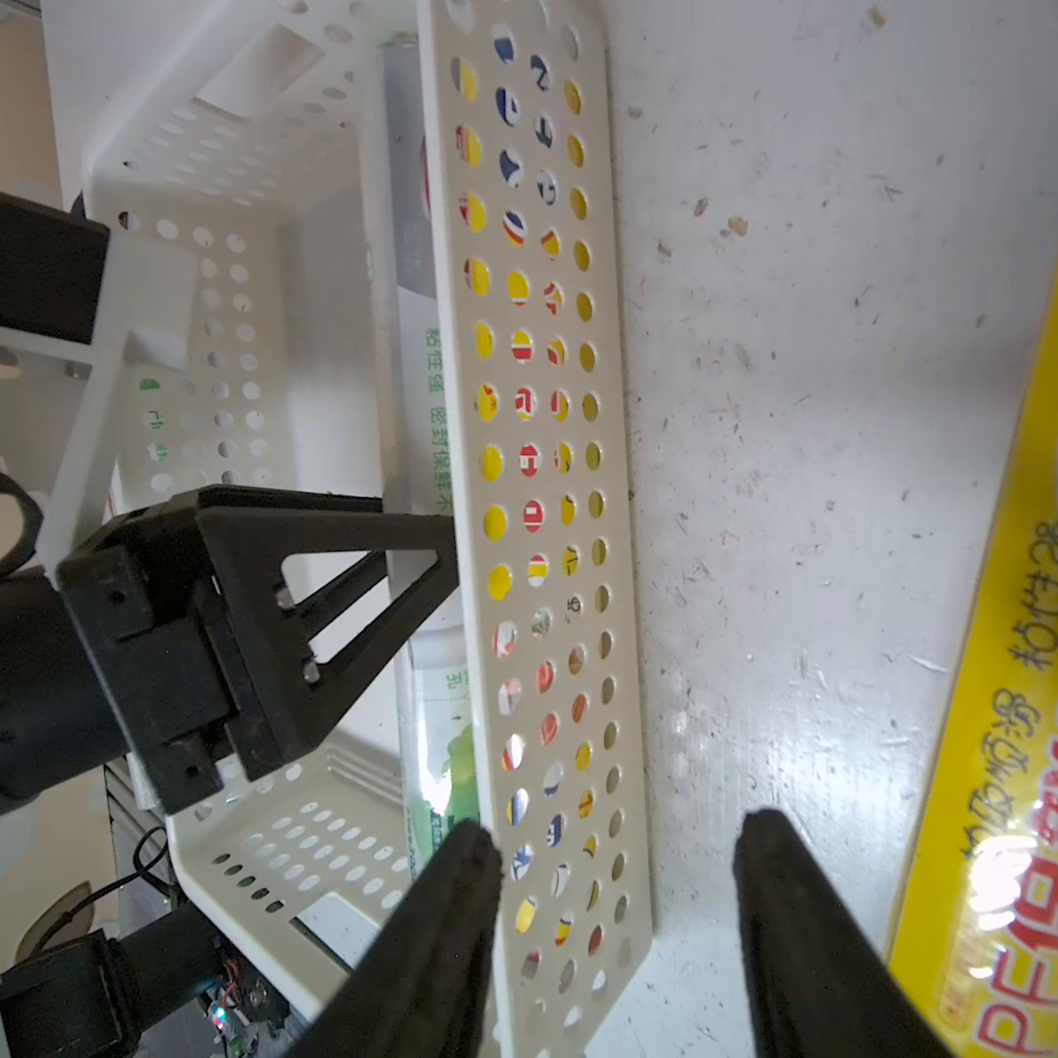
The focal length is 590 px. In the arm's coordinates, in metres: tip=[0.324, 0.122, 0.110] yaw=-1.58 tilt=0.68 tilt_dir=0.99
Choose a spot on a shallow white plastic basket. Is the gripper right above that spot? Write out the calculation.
Shallow white plastic basket: pixel (225, 152)
Spot straight below the gripper: (799, 667)
Error right in the image ≈ -0.235 m
Error up in the image ≈ 0.177 m
Image right, in the arm's axes = (cos(yaw), sin(yaw)) = (cos(-1.58), sin(-1.58)) = (-0.009, -1.000)
Image up, in the arm's axes = (-sin(yaw), cos(yaw)) = (1.000, -0.009)
Move = error right × image right + error up × image up = -0.235 × (-0.009, -1.000) + 0.177 × (1.000, -0.009) = (0.179, 0.233) m
Goal = tip + move = (0.324, 0.122) + (0.179, 0.233) = (0.503, 0.355) m
Distance to move = √(0.179² + 0.233²) = 0.294 m
Lined up (within 0.02 m)? 0.294 ≥ 0.02, so no
